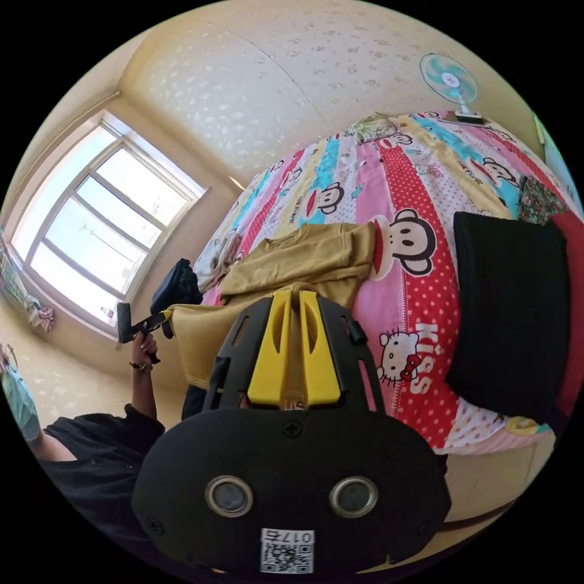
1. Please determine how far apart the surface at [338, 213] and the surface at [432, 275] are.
About 0.344 m.
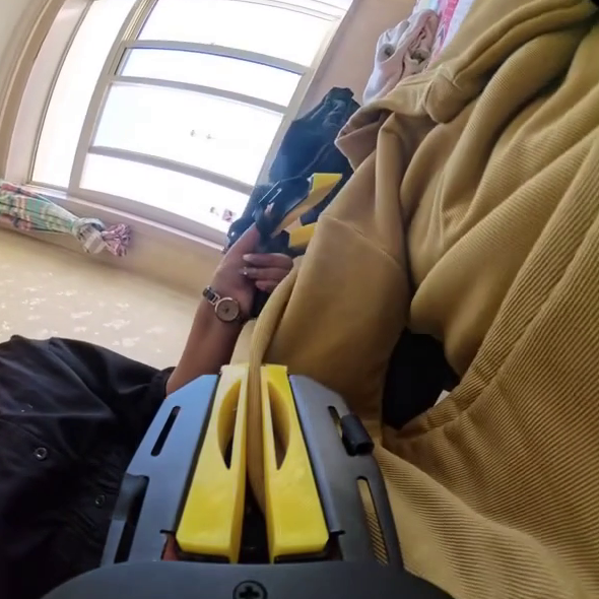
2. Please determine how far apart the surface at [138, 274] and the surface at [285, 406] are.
About 1.724 m.
